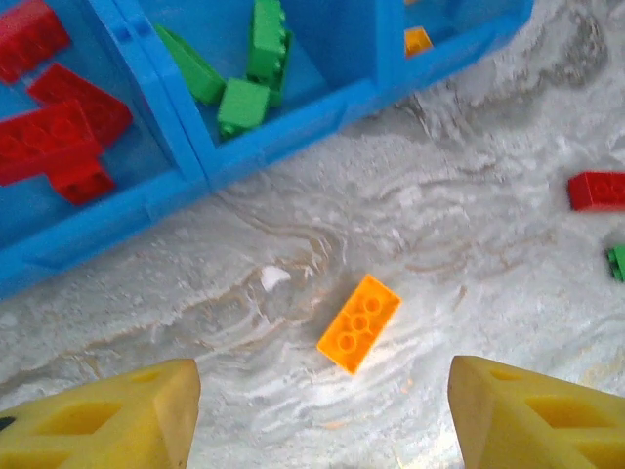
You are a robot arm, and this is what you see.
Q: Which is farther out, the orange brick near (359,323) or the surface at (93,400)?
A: the orange brick near (359,323)
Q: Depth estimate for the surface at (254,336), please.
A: 0.275 m
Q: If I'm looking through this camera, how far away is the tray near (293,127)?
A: 0.264 m
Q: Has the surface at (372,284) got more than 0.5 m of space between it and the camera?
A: no
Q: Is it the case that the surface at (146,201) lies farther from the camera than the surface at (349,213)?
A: no
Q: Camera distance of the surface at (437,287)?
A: 0.305 m
